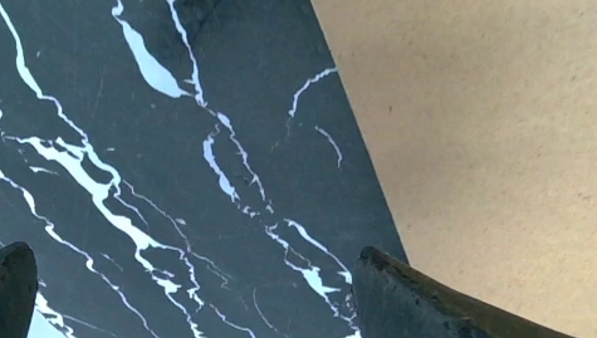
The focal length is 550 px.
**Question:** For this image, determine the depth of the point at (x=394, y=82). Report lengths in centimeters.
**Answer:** 14.3 centimeters.

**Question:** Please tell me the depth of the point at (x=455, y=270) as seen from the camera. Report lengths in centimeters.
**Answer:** 18.3 centimeters.

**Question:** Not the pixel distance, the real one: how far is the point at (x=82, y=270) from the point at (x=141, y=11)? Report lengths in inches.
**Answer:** 5.5 inches.

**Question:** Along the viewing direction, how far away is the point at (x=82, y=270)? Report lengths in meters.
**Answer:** 0.232 meters.

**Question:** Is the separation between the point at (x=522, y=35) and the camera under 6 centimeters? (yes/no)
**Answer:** No.

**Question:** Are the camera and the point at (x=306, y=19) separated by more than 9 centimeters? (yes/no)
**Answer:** Yes.

